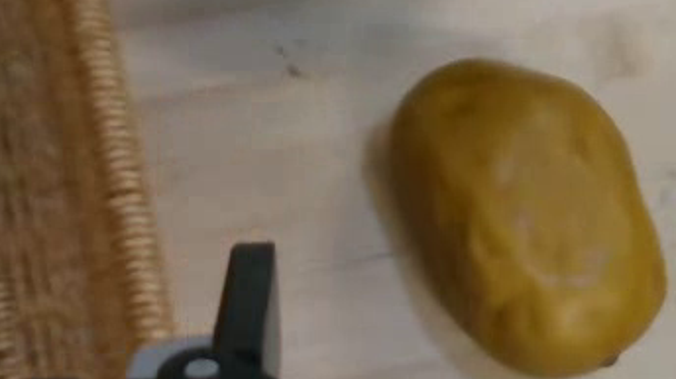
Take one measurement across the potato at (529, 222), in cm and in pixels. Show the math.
True span ≈ 9.3 cm
Edge pixels: (467, 59), (586, 371)
Span in pixels = √((586 − 467)² + (371 − 59)²) = 334 px
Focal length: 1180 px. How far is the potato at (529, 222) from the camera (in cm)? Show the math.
Depth = focal length × true span / span in pixels = 1180 × 9.3 / 334 = 32.9 cm
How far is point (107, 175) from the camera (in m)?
0.293
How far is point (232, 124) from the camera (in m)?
0.379
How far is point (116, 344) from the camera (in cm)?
30.4
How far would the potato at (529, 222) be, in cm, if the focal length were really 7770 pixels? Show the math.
Depth = focal length × true span / span in pixels = 7770 × 9.3 / 334 = 216.4 cm
